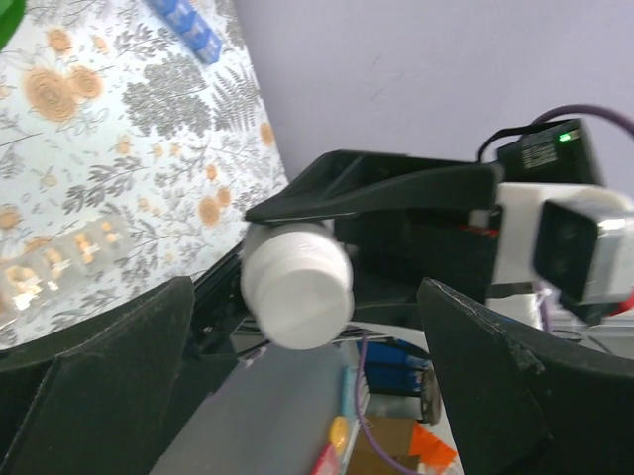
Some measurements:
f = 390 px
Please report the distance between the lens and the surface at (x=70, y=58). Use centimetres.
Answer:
It's roughly 36.1 centimetres from the lens.
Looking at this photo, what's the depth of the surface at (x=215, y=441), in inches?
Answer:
Estimated at 19.3 inches.
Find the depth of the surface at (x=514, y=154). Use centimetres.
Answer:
The depth is 25.3 centimetres.
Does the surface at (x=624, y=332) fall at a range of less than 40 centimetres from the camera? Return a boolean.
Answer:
false
